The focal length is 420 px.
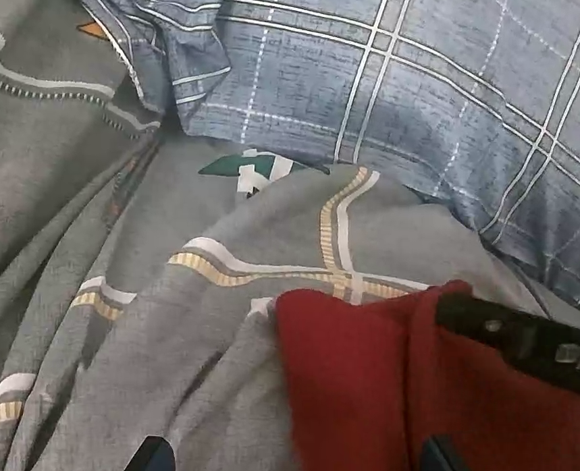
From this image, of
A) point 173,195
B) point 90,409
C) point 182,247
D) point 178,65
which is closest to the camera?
point 90,409

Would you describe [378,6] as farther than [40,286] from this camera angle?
Yes

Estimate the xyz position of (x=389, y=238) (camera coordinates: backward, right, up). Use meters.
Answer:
(-0.256, 0.061, -0.001)

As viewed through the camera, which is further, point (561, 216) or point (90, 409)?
point (561, 216)

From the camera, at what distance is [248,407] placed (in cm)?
14.6

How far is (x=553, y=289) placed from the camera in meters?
0.328

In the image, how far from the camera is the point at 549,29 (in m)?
0.257

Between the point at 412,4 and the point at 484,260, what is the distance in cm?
19.2

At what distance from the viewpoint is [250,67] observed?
0.298 meters

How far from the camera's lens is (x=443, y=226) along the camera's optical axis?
0.288m

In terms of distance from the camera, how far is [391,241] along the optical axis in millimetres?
254

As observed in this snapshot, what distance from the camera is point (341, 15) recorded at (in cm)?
27.2

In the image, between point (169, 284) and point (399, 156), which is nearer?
point (169, 284)

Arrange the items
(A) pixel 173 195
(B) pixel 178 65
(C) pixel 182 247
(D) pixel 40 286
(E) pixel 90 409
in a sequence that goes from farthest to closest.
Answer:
(B) pixel 178 65 → (A) pixel 173 195 → (C) pixel 182 247 → (D) pixel 40 286 → (E) pixel 90 409

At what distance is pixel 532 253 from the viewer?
1.045 feet

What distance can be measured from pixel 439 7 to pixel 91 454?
33.0 centimetres

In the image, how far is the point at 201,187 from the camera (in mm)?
251

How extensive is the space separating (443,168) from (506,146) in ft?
0.178

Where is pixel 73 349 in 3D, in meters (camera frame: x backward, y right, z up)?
(-0.137, -0.080, -0.039)

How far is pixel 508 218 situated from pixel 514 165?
0.045 metres

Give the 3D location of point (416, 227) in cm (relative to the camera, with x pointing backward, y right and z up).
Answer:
(-27.5, 8.4, 0.7)

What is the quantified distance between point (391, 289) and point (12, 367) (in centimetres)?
18.4

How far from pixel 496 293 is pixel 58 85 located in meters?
0.289
